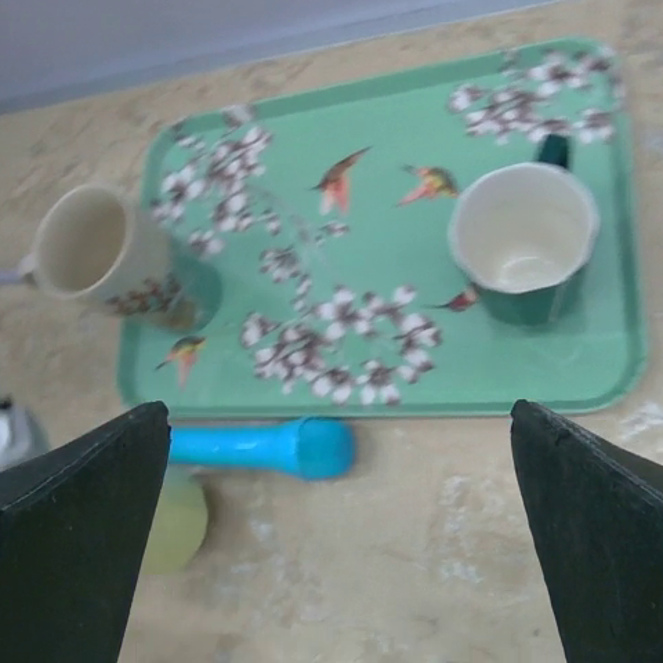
Q1. To tow the mug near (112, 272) toward the nearer side edge of the picture, do you pull it left?
A1. yes

Q2. Where should a robot be, left or right of the mug, to pull it away from the side edge of the picture it's nearest?
A2. right

